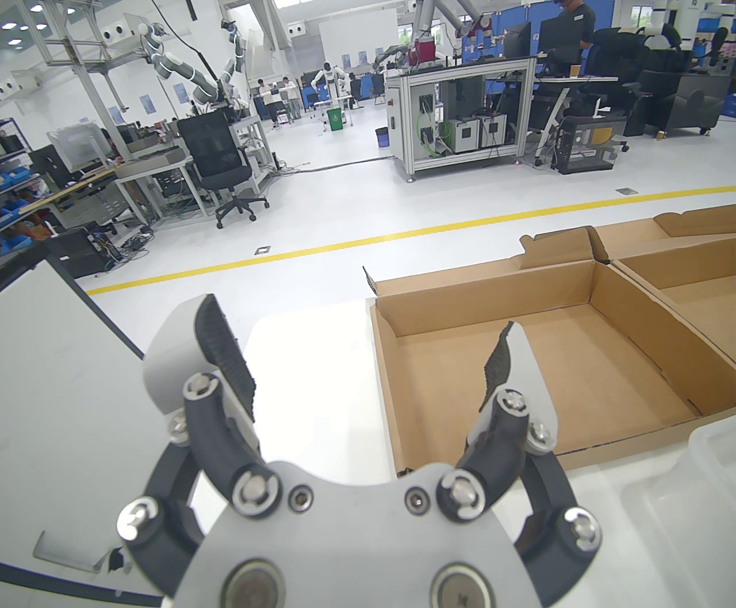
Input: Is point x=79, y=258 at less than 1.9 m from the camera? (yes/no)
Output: No.
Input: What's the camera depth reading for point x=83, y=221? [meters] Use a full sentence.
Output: The distance between the lens and point x=83, y=221 is 2.71 m.
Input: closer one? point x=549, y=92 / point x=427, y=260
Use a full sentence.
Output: Of point x=549, y=92 and point x=427, y=260, nearest the camera position is point x=427, y=260.
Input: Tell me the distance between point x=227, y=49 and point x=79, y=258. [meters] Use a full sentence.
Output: The distance from point x=227, y=49 to point x=79, y=258 is 3.27 m.
